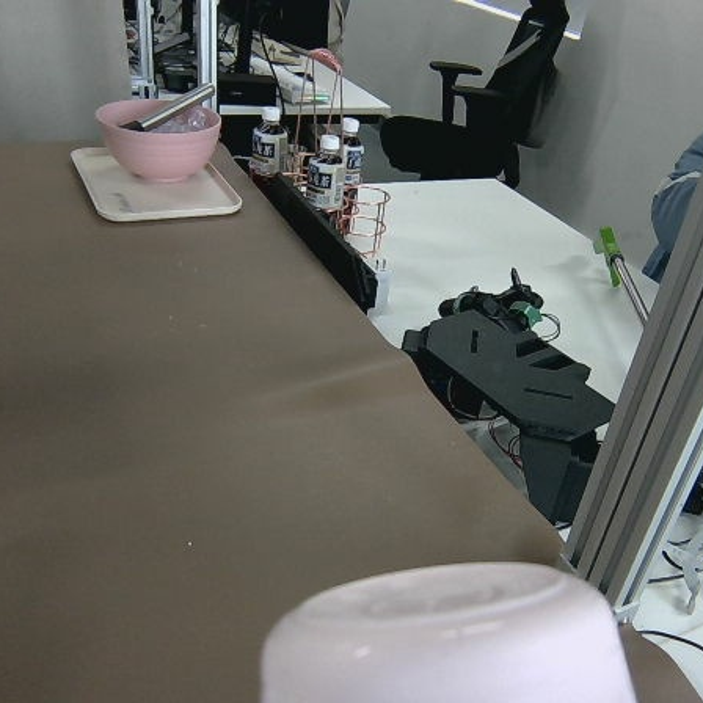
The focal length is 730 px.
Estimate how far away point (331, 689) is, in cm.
9.8
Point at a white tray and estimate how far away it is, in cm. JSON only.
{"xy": [124, 196], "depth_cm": 113.9}
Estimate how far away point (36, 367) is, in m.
0.76
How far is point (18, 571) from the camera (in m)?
0.55
